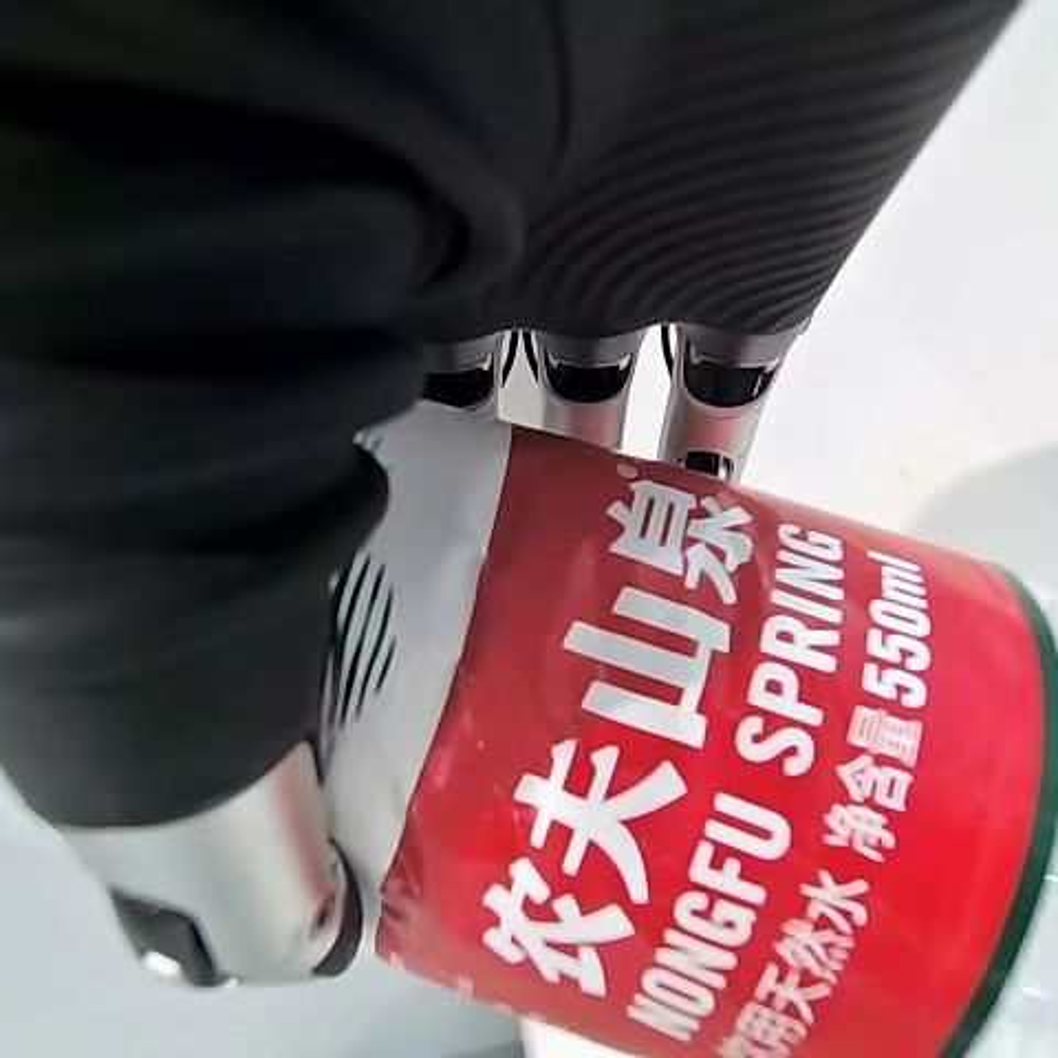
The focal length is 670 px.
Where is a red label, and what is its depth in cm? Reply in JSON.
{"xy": [726, 805], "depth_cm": 8.4}
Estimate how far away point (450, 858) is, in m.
0.088
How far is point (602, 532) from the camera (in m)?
0.092
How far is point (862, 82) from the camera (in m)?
0.053
